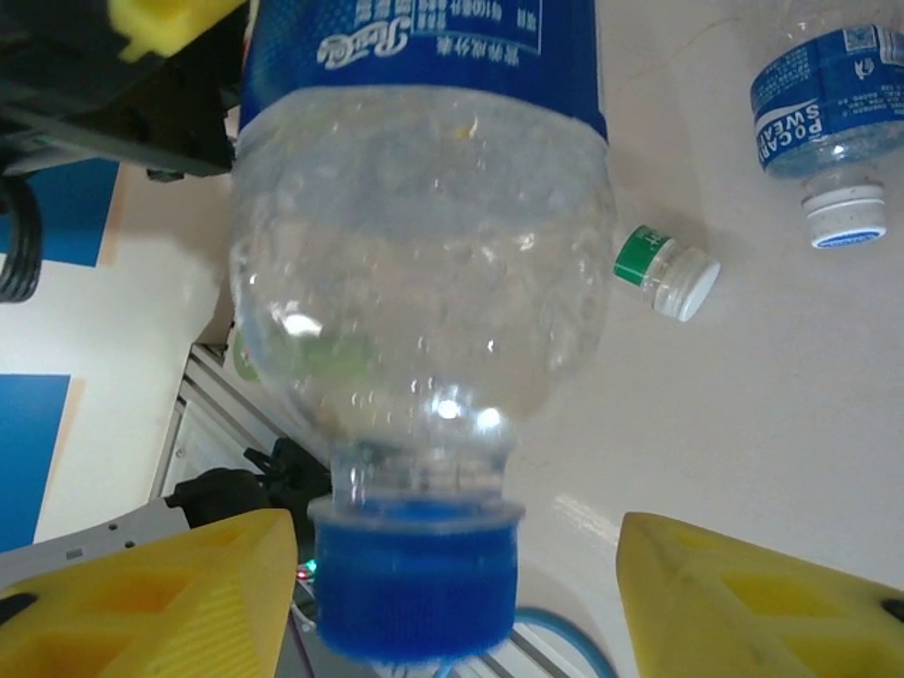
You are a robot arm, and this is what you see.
> please estimate depth for the cap @ (413, 593)
[centimetres] No need to be exact.
8cm
